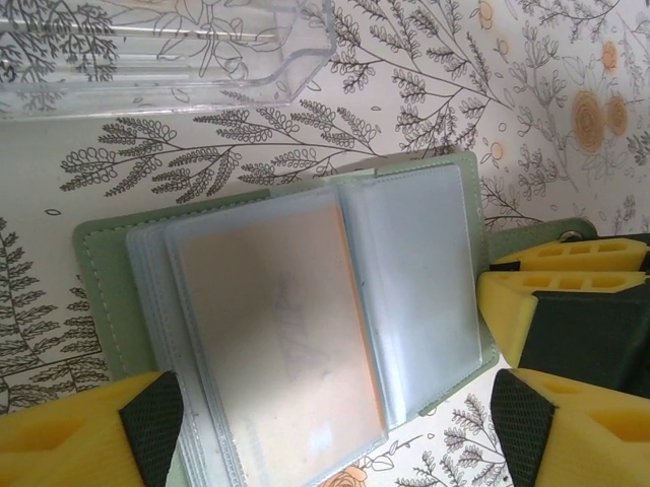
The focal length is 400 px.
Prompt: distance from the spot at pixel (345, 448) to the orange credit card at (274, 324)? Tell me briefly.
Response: They're about 5.6 cm apart.

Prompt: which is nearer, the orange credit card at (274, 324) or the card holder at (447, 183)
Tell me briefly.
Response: Going with the orange credit card.

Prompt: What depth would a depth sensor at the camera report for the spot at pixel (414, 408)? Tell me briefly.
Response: I'd say 16.2 cm.

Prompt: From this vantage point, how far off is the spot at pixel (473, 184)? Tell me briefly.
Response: The depth is 18.2 cm.

